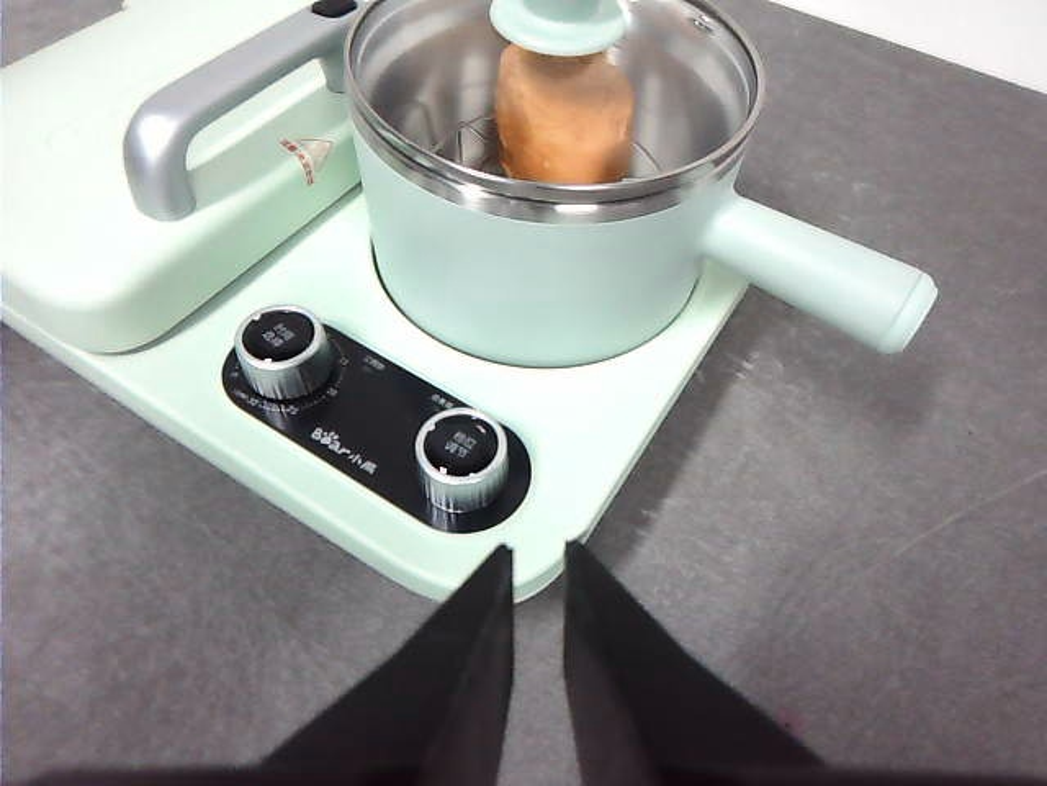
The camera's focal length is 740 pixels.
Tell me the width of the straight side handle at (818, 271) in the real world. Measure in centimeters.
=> 2.8
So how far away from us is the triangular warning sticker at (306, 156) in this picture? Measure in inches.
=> 13.0
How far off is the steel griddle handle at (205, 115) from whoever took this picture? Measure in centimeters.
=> 28.5
